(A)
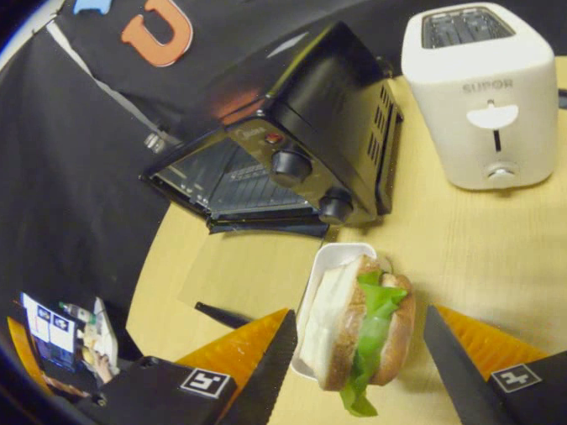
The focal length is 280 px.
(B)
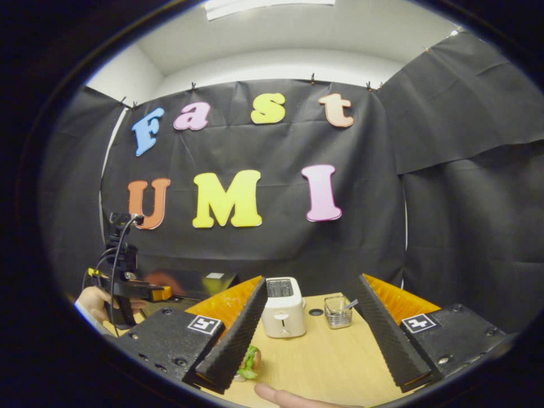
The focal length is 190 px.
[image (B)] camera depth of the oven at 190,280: 0.532 m
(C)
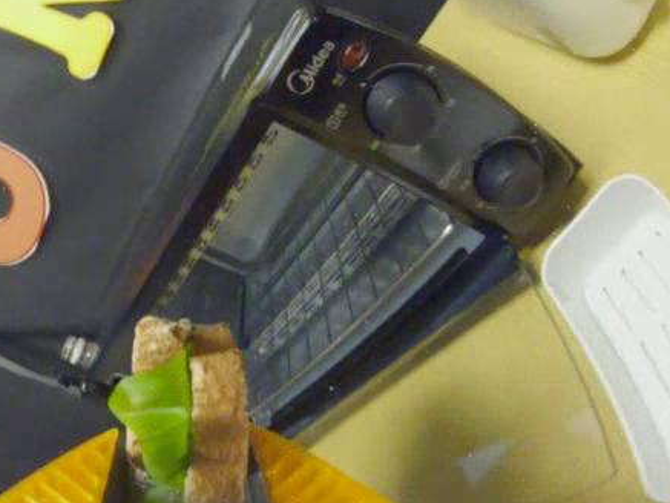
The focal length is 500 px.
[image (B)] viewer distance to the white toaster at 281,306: 0.422 m
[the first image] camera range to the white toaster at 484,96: 0.139 m
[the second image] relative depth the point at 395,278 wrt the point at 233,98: -0.169 m
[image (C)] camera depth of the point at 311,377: 0.354 m
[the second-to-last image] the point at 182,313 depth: 0.075 m
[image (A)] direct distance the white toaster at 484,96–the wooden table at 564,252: 0.190 m
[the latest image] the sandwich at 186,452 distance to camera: 0.107 m
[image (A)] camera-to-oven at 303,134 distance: 0.202 m
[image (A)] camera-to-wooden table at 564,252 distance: 0.148 m
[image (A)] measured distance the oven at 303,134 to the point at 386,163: 0.145 m
